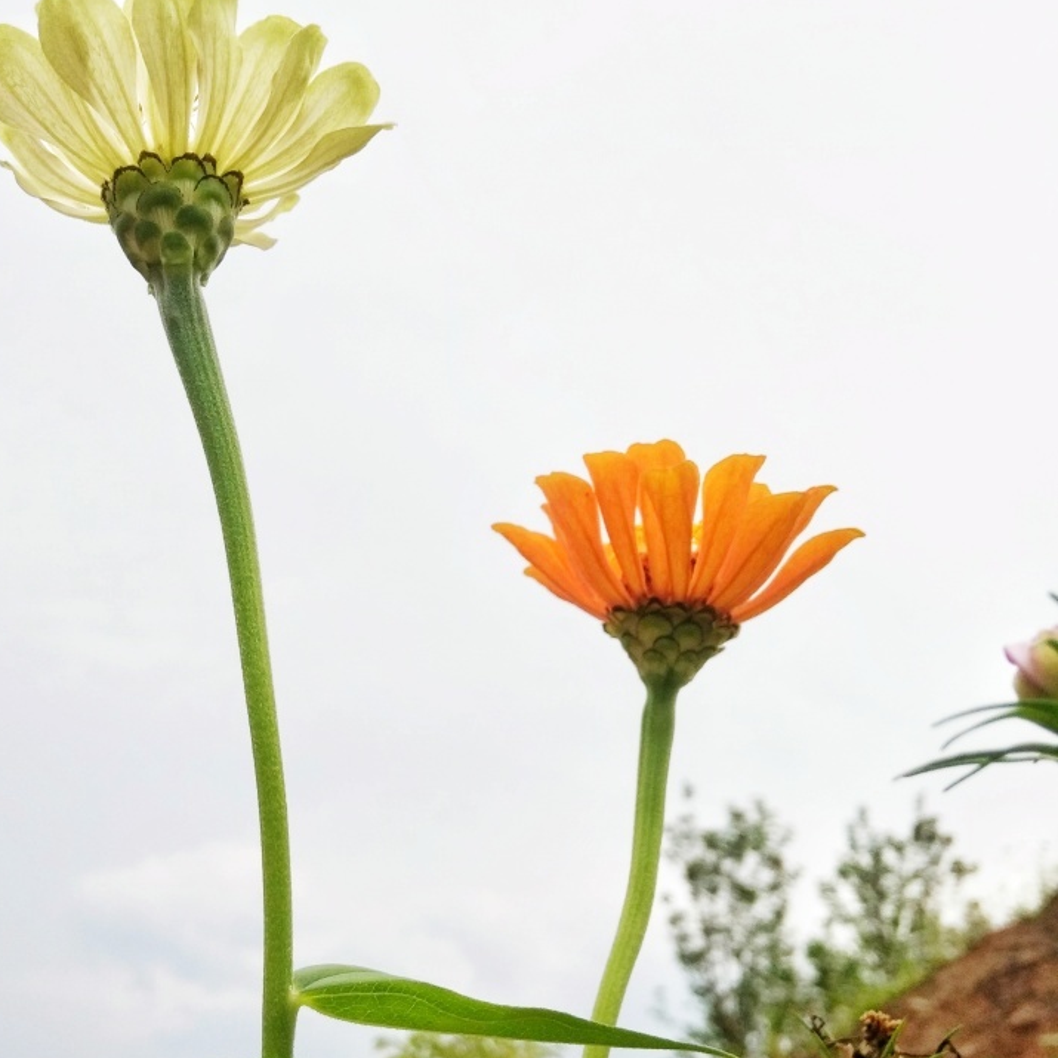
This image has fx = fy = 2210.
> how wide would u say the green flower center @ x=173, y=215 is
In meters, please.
Roughly 0.02 meters.
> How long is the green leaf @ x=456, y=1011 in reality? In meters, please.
Roughly 0.06 meters.
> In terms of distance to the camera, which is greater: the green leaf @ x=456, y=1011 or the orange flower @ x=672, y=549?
The orange flower.
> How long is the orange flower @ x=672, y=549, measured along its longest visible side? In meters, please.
Roughly 0.06 meters.
